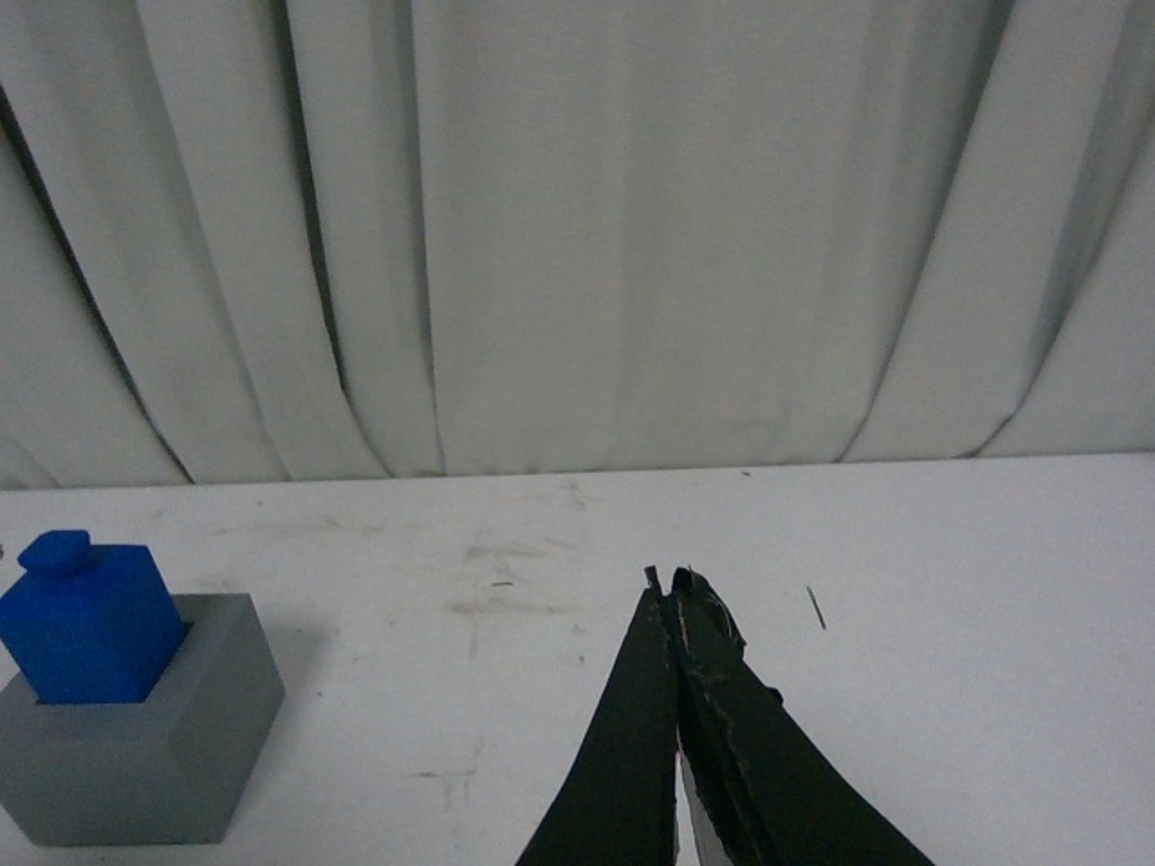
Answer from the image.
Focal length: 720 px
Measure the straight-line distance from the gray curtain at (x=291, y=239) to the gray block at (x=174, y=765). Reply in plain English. In the real scene, the gray curtain at (x=291, y=239) and the gray block at (x=174, y=765) are separated by 30.3 cm, point to point.
